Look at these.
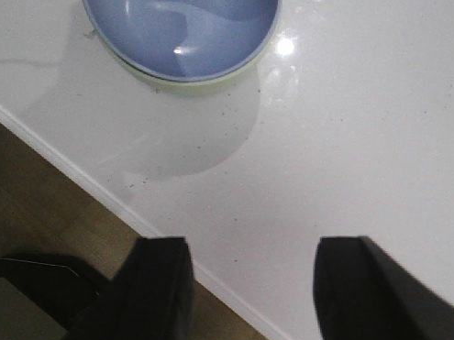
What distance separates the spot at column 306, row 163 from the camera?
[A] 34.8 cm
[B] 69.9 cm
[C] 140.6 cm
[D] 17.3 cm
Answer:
A
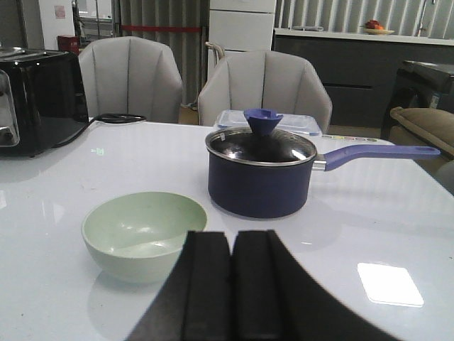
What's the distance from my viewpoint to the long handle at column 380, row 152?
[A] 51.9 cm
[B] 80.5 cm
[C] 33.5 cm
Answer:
A
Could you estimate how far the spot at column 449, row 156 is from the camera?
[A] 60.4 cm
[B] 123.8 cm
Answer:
B
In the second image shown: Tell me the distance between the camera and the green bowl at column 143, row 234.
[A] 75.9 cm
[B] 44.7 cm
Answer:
B
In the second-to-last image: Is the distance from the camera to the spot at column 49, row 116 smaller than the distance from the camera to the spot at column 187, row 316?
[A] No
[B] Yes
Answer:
A
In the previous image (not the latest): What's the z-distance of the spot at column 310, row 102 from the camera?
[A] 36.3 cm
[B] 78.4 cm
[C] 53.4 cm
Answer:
A
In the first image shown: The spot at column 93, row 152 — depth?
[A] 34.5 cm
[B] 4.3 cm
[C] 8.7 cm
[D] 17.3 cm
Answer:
A
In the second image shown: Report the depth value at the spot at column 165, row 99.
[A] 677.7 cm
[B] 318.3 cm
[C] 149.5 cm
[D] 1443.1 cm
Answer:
C
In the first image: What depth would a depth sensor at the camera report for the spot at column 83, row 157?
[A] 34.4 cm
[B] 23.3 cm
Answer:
A
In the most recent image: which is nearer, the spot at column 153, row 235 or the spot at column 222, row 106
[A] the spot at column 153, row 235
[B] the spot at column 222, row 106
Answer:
A
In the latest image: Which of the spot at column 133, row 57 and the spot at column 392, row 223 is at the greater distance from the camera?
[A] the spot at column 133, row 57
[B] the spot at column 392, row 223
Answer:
A
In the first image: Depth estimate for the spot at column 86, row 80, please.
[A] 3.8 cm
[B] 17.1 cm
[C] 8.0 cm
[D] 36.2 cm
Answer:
D
